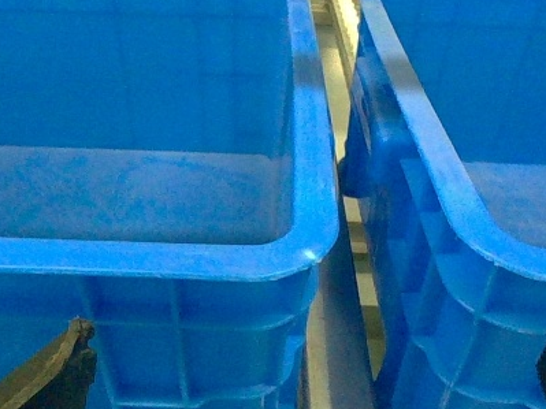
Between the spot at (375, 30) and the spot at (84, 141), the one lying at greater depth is the spot at (84, 141).
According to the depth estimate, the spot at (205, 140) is 49 centimetres from the camera.
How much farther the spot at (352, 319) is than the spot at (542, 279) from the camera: 17 centimetres.
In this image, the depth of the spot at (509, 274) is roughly 17 centimetres.
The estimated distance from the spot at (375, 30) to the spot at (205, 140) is 20 centimetres.
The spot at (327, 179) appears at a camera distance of 20 centimetres.
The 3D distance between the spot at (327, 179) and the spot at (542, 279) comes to 8 centimetres.
